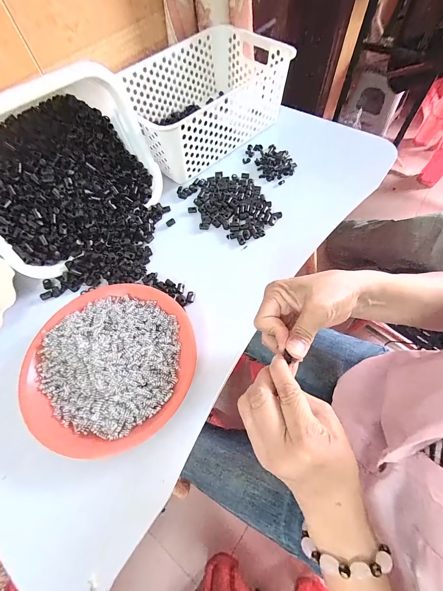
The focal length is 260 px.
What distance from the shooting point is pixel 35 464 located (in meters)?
0.27

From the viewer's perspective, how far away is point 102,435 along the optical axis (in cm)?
26.2

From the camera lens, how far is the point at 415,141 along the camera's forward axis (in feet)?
4.73

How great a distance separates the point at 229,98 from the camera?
0.41 meters

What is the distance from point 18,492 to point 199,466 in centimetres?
25.2

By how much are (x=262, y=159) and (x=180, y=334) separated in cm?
36.3

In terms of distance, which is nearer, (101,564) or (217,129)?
(101,564)

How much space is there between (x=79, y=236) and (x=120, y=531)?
1.152ft

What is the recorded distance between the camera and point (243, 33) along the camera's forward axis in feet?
1.59

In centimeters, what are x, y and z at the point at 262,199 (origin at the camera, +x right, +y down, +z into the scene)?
(7.0, -16.3, 43.8)

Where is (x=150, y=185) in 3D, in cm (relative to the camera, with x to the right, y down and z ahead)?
(-11.7, -18.2, 42.5)

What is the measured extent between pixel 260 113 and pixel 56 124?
34.0 cm

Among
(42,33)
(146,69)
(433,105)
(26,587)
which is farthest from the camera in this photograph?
(433,105)

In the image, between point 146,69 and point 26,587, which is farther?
point 146,69

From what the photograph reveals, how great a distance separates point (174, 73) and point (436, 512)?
71.4cm

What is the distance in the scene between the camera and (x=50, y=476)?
266 mm

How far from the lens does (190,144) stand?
0.42 metres

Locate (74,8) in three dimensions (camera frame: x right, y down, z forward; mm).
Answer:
(-226, -441, 395)

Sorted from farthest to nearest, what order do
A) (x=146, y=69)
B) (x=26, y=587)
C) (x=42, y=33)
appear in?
(x=146, y=69) > (x=42, y=33) > (x=26, y=587)

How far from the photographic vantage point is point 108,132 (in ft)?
1.27

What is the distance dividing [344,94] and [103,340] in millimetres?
1709

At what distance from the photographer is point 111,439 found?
0.26 metres

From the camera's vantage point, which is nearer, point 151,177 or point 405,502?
point 405,502
